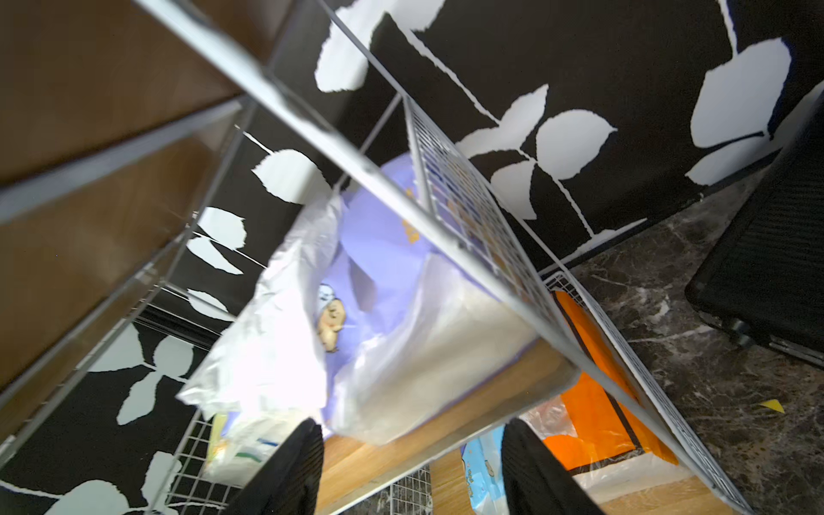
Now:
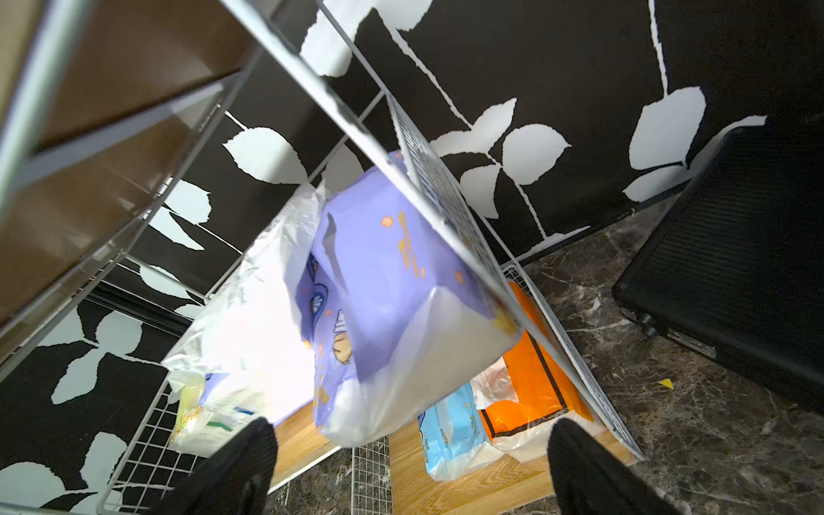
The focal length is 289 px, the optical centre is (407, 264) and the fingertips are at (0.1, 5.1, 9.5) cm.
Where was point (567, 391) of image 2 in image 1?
[639, 427]
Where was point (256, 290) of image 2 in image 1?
[273, 319]
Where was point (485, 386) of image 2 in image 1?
[535, 415]
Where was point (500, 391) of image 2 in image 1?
[553, 423]
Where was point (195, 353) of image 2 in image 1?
[212, 387]
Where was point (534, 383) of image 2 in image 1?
[596, 415]
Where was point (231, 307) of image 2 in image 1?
[247, 337]
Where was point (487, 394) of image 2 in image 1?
[538, 426]
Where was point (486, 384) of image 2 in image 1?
[535, 413]
